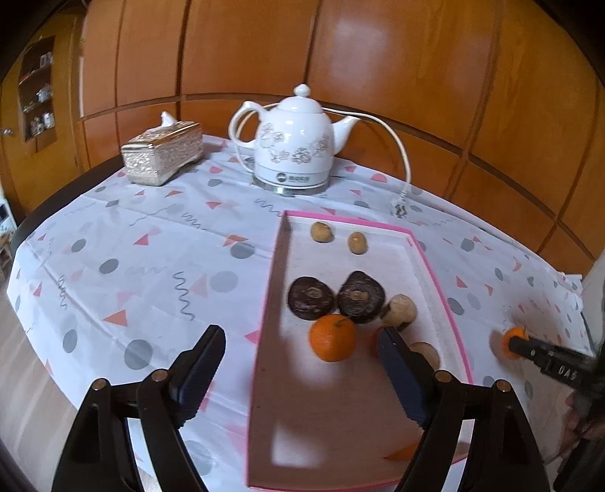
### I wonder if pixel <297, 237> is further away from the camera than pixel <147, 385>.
Yes.

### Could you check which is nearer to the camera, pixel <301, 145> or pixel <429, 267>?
pixel <429, 267>

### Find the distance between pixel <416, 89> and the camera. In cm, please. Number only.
33.6

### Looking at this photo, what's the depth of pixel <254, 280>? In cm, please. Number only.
24.8

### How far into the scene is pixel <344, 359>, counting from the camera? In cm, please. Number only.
17.7

